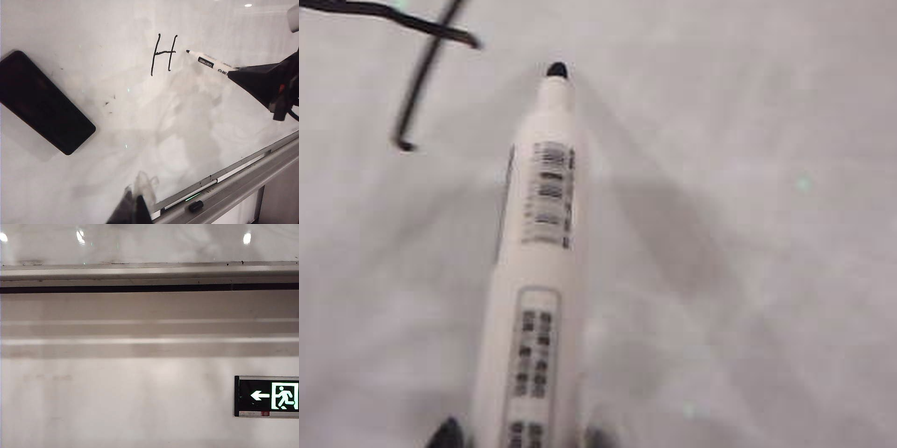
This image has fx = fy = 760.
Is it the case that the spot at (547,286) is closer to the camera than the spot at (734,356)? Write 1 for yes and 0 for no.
1
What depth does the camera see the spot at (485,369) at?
10.4cm.
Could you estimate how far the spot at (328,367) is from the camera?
21.0cm.
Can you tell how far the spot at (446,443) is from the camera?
9.2cm.
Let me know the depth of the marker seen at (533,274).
11.3cm.
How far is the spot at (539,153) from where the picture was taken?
13.1cm.
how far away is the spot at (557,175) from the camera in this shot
12.7cm.
